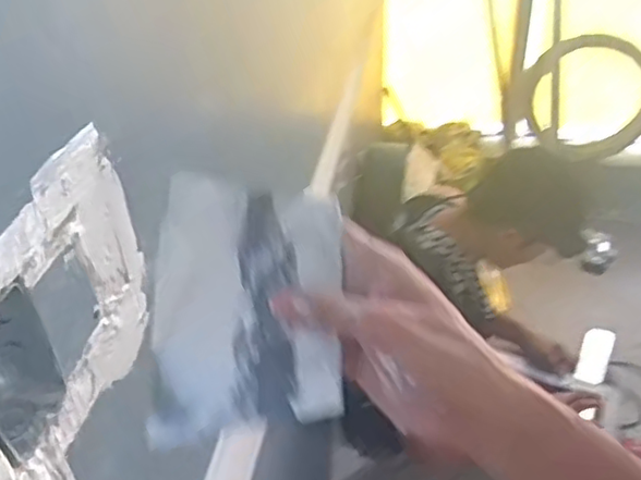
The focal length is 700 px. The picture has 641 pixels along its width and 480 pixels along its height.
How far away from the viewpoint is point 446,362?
0.35m

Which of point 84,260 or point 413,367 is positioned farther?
point 84,260

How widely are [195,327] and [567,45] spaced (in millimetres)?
1901

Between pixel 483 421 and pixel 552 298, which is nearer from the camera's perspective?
pixel 483 421

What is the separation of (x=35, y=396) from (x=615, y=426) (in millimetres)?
1553

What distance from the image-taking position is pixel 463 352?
14.02 inches

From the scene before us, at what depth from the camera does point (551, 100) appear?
2087mm

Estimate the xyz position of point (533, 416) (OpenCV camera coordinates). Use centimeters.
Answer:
(11.0, 9.1, 36.2)

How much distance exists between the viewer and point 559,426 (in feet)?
1.20

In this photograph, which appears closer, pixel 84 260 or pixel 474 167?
pixel 84 260

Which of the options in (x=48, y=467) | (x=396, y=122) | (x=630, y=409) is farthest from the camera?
(x=396, y=122)

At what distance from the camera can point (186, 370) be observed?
0.38 m

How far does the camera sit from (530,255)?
1.28m

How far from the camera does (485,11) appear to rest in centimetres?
194.3

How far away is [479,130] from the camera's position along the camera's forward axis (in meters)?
2.28

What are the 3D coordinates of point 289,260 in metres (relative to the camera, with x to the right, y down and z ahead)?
(-0.018, 0.012, 0.402)

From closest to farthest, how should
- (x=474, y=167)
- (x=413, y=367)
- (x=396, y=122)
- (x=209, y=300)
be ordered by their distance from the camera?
(x=413, y=367), (x=209, y=300), (x=474, y=167), (x=396, y=122)

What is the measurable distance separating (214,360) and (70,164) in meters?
0.15

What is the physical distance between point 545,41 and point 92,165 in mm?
1958

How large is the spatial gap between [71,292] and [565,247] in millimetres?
968

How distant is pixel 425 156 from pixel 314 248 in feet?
4.81

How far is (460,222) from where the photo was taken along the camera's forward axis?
4.370 feet

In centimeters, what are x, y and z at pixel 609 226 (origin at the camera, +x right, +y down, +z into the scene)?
(78.5, -3.6, 189.4)
